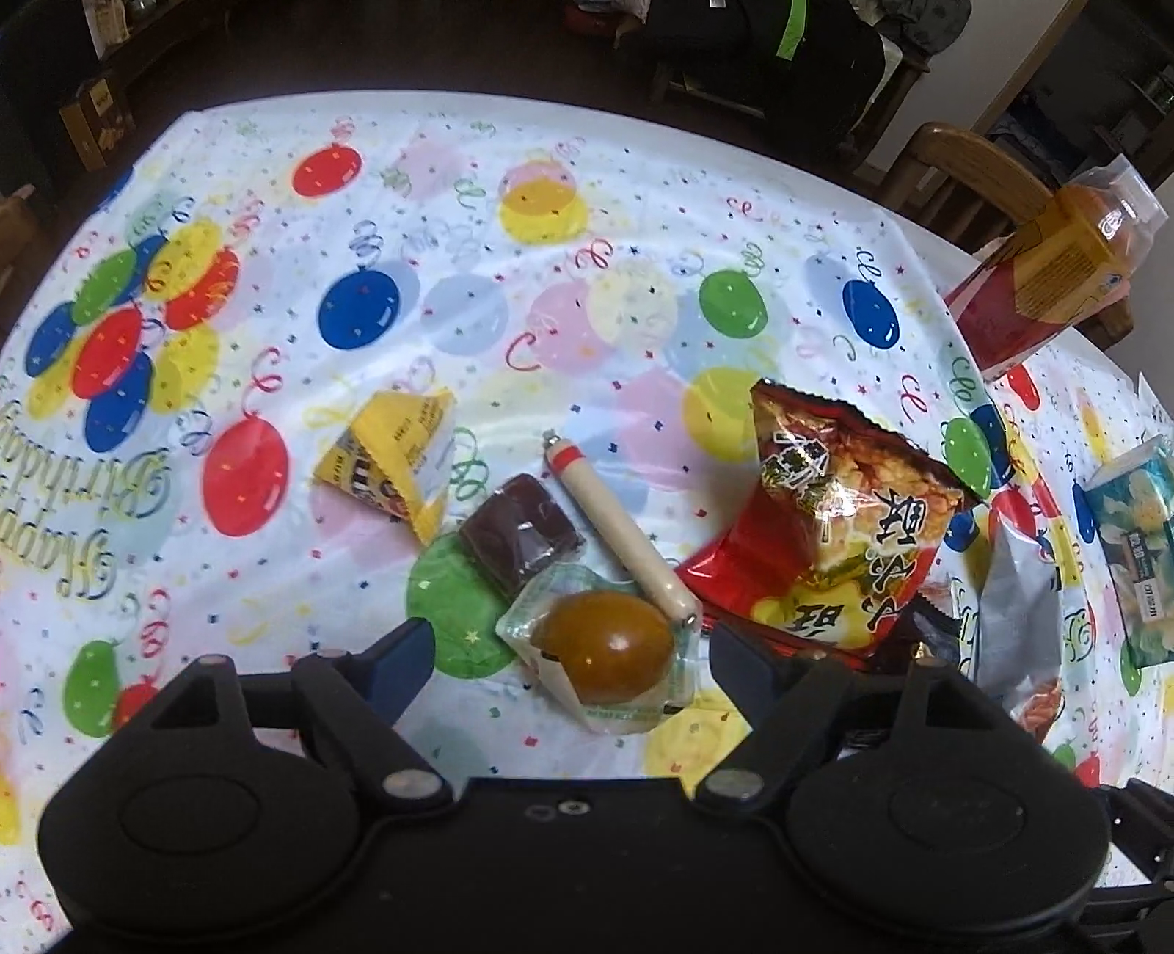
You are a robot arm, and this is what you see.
Would the red chip bag at x=830, y=529 appear on the left or right if this photo were shown mirrored?
left
If a hook dragged the red chip bag at x=830, y=529 horizontally until it reached the nearer side edge of the picture, would it move right or left?
right
For someone behind the camera facing the same way, is the yellow packet at x=393, y=463 on their left-hand side?
yes
